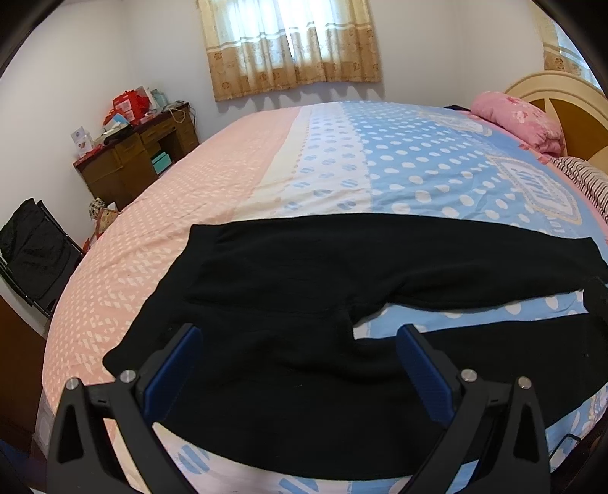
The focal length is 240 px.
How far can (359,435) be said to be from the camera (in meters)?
0.132

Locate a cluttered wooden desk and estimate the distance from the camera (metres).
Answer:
(133, 160), 1.319 metres

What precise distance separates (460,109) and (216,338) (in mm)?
2055

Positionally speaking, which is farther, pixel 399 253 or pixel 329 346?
pixel 399 253

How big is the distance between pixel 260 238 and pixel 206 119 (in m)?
2.393

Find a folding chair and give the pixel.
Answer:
(33, 247)

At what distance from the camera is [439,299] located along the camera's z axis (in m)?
0.218

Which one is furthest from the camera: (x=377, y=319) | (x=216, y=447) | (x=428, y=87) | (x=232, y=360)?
(x=428, y=87)

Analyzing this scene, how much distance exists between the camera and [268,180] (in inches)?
18.79

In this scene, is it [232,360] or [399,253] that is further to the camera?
[399,253]

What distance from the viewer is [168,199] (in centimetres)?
47.2

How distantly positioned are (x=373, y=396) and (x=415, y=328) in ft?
0.330

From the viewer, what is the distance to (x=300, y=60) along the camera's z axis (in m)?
1.583

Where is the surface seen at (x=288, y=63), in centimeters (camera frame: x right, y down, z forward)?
(-11.9, -163.8, 160.3)

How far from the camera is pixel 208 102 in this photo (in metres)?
1.925

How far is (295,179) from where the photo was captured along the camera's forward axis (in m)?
0.461

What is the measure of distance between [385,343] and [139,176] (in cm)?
190.7

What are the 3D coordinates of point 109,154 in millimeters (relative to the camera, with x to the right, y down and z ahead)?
(-1375, -692, 1139)

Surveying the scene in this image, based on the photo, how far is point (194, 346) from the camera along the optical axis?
97 millimetres

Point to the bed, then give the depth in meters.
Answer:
(400, 160), 0.489 meters
